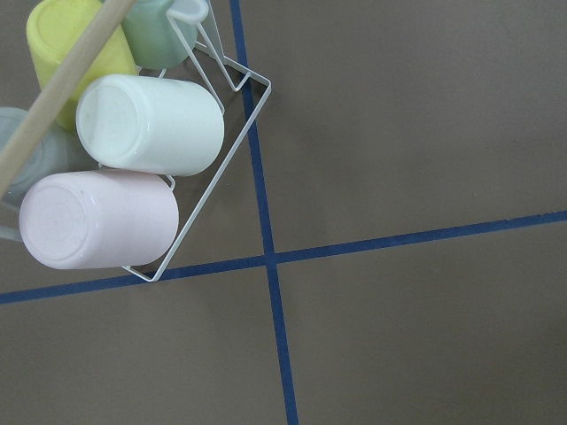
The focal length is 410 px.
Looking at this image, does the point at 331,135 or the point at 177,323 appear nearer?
the point at 177,323

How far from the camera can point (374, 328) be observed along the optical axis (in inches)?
15.12

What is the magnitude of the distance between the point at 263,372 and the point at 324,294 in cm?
9.1

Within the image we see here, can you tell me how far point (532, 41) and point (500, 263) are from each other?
23.5cm

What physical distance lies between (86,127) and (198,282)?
18.3 cm

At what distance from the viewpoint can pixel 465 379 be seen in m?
0.377

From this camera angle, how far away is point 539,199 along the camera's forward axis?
401 mm

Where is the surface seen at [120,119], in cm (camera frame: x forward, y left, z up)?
(25.5, 10.1, 5.9)

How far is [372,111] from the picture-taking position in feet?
1.363

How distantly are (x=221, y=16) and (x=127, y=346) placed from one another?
1.128 ft

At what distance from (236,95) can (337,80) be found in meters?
0.104

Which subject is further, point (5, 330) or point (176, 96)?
point (5, 330)

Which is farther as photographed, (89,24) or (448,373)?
(448,373)

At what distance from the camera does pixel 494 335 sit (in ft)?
1.255

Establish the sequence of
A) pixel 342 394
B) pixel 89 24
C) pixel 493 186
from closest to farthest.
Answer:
pixel 89 24 < pixel 342 394 < pixel 493 186

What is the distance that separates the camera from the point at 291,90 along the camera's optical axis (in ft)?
1.375

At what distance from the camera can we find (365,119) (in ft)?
1.358

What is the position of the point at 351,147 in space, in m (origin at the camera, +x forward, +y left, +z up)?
(0.410, -0.067, 0.067)

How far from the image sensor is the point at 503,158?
40.7 cm

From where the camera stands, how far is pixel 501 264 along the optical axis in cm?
39.2

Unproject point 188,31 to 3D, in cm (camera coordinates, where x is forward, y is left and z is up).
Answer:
(30.9, 7.2, 13.8)

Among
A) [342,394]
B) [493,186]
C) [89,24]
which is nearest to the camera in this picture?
[89,24]

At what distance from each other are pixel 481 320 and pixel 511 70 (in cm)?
25.5
